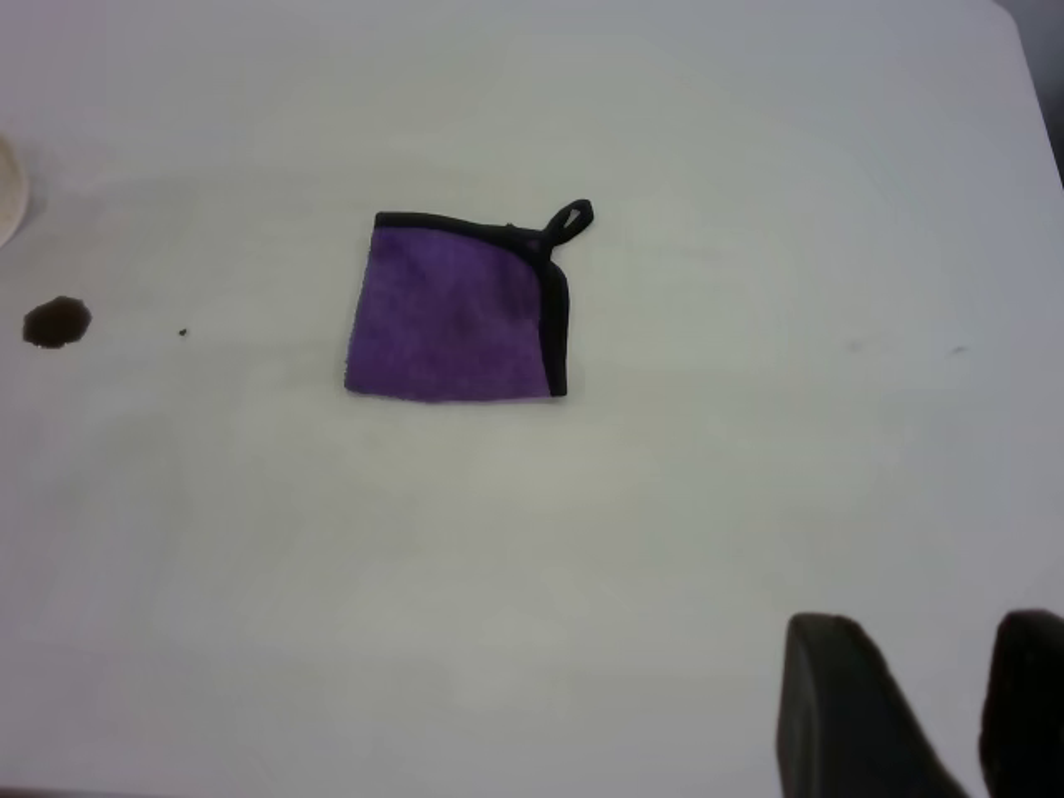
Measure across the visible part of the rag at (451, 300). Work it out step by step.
Actual size: about 11.7 cm
Endpoints: (358, 300), (569, 300)
Apparent size = 569 - 358 = 211 px
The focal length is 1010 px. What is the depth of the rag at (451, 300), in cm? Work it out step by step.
Distance = focal length * actual size / apparent size = 1010 * 11.7 / 211 = 56.0 cm
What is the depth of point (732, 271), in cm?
59.0
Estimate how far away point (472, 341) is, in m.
0.547
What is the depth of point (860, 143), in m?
0.644
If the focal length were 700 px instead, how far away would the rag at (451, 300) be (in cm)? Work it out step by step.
Distance = focal length * actual size / apparent size = 700 * 11.7 / 211 = 38.8 cm
